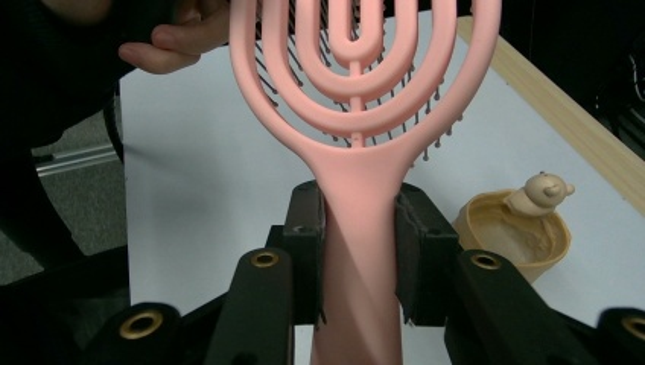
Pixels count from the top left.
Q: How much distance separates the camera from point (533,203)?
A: 251 mm.
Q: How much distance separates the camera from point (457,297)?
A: 67 mm.
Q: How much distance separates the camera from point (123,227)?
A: 1019 mm.
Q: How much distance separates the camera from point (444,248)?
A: 70 mm.
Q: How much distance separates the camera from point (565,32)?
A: 1228 mm.
